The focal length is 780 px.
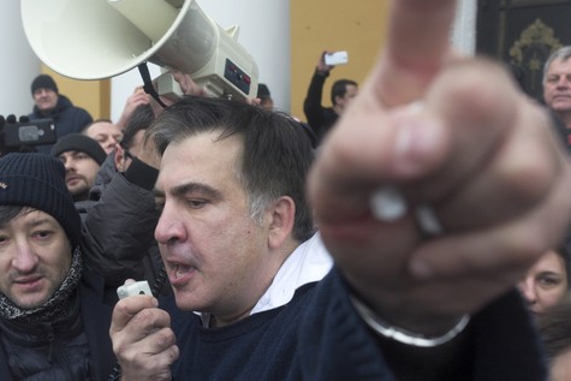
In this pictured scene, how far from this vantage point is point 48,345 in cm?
211

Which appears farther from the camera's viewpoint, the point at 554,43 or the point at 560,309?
the point at 554,43

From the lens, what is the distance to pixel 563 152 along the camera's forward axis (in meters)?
0.57

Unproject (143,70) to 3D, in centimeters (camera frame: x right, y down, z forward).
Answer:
(-42, -36, 229)

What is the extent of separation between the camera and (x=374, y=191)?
0.55m

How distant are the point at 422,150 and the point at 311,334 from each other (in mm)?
482

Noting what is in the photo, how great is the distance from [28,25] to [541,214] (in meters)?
2.21

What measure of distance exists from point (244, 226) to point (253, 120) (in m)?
0.26

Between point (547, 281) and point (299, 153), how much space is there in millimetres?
923

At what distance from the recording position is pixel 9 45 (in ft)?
20.6

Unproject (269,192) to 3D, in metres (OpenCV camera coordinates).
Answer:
(-0.03, 0.01, 1.68)

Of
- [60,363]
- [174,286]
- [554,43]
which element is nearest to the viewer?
[174,286]

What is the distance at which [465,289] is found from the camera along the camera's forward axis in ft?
2.04

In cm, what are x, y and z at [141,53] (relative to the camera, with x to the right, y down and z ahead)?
(-46, -44, 248)

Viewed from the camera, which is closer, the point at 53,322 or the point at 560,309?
the point at 560,309

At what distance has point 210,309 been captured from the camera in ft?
5.27

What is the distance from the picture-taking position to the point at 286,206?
5.56ft

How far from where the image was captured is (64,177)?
2.42 m

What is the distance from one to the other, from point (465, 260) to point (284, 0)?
4.15 m

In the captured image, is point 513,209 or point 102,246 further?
point 102,246

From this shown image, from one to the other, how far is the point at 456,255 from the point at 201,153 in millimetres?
1143

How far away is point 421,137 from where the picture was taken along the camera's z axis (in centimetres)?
50

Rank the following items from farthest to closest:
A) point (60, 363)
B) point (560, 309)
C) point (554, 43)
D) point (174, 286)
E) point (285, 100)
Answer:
1. point (554, 43)
2. point (285, 100)
3. point (60, 363)
4. point (174, 286)
5. point (560, 309)
